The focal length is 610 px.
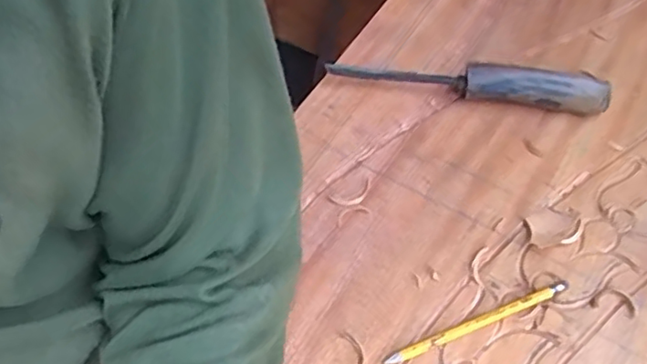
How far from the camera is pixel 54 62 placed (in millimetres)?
204

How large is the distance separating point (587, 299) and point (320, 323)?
19.5 cm

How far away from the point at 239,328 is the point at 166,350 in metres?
0.040

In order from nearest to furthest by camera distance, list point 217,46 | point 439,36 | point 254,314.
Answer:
point 217,46, point 254,314, point 439,36

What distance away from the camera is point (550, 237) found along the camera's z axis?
18.02 inches

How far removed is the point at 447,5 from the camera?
0.608 metres

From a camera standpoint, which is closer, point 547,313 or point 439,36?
point 547,313

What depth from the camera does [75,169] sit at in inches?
9.67

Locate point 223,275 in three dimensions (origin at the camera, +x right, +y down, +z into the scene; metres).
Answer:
(-0.055, 0.051, 0.333)

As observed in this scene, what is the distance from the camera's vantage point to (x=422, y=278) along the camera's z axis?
44.8 cm

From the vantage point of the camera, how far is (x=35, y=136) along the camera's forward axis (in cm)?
21.7

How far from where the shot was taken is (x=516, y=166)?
0.506 metres

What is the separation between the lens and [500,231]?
47.2 cm

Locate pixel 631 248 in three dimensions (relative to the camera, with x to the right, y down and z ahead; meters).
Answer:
(0.236, 0.051, 0.459)

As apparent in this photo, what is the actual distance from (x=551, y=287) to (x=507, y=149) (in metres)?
0.130

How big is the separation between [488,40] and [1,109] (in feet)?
1.533

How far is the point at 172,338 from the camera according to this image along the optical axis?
32.5 cm

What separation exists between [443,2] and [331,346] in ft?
1.216

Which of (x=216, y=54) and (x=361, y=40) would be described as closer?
(x=216, y=54)

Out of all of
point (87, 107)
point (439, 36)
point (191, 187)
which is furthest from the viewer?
point (439, 36)

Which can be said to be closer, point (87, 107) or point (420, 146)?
point (87, 107)

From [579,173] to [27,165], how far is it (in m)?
0.422

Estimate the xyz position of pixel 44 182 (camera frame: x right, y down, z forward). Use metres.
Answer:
(-0.107, 0.000, 0.235)
